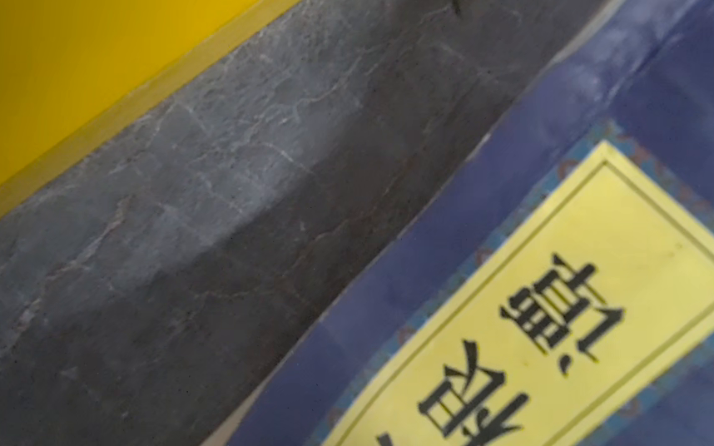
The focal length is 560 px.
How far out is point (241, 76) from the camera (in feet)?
0.486

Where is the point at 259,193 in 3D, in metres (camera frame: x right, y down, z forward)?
(-0.026, -0.007, 0.144)

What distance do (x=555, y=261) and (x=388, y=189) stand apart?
0.062 meters

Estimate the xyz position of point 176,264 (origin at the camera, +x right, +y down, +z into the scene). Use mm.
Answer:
(-46, 10, 139)

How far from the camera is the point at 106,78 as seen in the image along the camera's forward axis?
13.3cm

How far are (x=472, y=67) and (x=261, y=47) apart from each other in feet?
0.187

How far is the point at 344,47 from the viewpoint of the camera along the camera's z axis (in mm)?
153

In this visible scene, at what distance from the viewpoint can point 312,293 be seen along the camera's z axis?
0.466 ft

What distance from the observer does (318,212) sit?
145 mm

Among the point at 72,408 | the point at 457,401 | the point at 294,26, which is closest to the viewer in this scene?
the point at 457,401

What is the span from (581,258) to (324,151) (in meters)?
0.074

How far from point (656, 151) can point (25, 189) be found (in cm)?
13.7

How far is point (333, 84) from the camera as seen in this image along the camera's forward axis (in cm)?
15.1

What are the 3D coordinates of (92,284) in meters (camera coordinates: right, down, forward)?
(-0.067, 0.015, 0.136)

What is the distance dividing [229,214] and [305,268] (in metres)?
0.024

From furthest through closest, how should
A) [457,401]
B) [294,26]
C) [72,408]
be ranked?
[294,26]
[72,408]
[457,401]

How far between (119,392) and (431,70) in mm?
112

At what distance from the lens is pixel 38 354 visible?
131 mm

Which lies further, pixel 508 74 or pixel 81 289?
pixel 508 74

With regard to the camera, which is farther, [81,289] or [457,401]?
[81,289]

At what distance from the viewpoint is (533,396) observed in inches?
3.53

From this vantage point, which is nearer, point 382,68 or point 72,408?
point 72,408

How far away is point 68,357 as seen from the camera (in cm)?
13.2
